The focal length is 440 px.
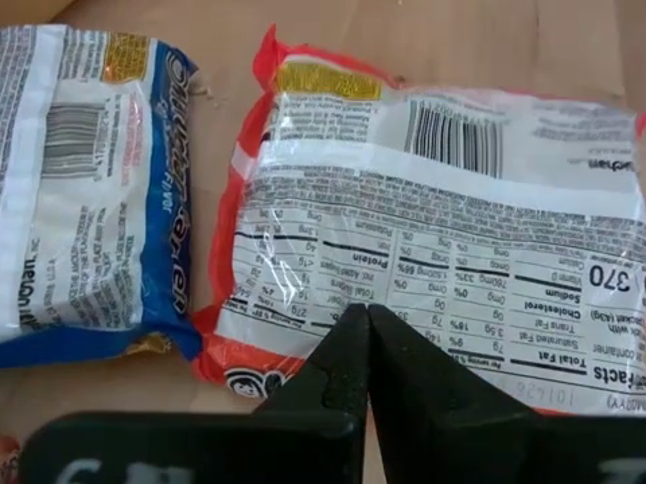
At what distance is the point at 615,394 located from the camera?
10.6 centimetres

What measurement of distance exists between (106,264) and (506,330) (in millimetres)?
103

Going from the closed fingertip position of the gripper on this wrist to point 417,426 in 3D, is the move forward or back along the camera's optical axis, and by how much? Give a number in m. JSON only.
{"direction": "back", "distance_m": 0.045}

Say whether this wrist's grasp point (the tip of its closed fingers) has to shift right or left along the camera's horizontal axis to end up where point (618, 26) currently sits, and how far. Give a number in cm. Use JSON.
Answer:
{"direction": "right", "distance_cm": 11.0}

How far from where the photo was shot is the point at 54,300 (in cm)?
10.5

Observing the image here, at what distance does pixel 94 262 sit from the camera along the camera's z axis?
111mm

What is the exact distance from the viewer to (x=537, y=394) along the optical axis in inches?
4.12

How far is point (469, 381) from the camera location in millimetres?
67

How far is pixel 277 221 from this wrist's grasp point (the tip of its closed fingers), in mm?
34

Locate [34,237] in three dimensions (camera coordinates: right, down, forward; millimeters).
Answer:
(-75, -1, 112)

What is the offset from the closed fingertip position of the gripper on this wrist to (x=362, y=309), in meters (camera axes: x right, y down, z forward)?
(-0.001, -0.004, -0.006)

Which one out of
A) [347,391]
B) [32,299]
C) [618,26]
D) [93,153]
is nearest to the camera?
[347,391]

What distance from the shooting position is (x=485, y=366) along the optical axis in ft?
0.350

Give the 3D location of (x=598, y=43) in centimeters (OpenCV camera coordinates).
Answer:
(10.9, -7.8, 17.1)

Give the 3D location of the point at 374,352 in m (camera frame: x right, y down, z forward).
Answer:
(0.010, 0.022, 0.087)

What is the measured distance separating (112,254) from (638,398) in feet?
0.449

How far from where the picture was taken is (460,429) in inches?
1.97

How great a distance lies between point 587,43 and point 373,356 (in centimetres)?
16.2

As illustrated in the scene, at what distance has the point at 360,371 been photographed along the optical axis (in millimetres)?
71

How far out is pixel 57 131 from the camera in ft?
0.418

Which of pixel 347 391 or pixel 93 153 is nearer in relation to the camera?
pixel 347 391

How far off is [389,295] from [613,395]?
6.0 cm

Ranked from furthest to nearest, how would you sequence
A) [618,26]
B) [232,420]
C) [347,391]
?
[618,26], [347,391], [232,420]

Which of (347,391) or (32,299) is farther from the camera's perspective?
(32,299)

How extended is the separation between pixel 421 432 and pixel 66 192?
11.0cm

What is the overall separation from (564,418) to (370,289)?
7.6 centimetres

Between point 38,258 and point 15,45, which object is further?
point 15,45
